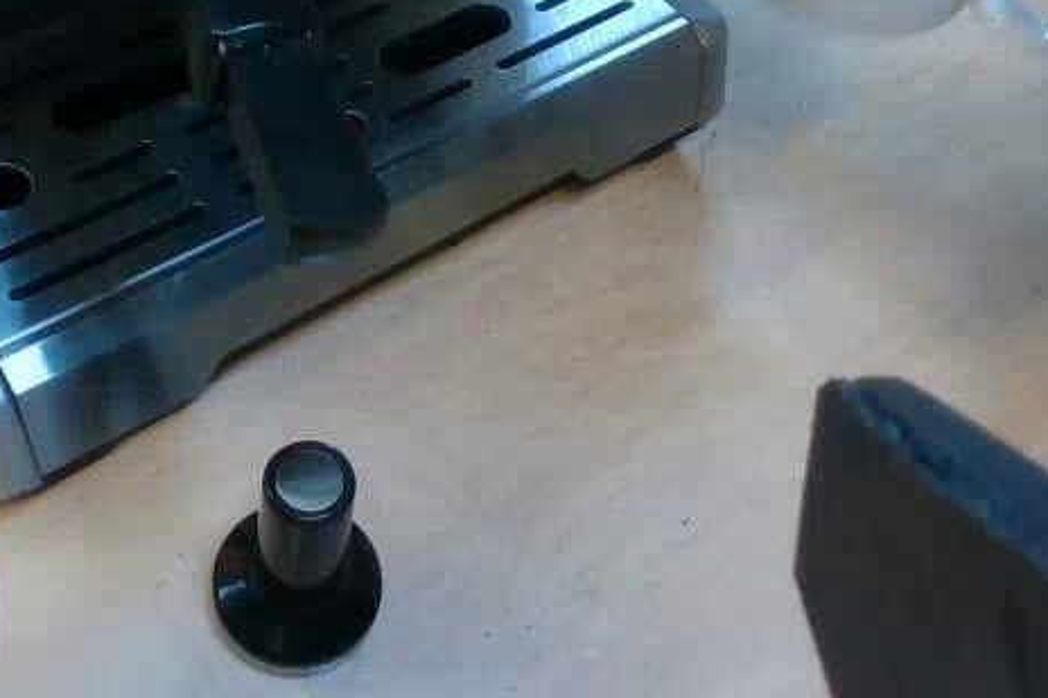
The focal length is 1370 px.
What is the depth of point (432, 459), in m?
0.439
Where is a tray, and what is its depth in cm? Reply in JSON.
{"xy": [102, 215], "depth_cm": 42.0}
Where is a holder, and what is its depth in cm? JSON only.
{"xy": [258, 77], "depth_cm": 27.1}
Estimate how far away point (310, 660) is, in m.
0.385
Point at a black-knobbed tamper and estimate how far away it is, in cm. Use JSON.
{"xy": [297, 559], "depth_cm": 36.6}
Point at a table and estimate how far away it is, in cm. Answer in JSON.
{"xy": [631, 337], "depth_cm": 47.8}
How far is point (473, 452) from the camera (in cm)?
44.2
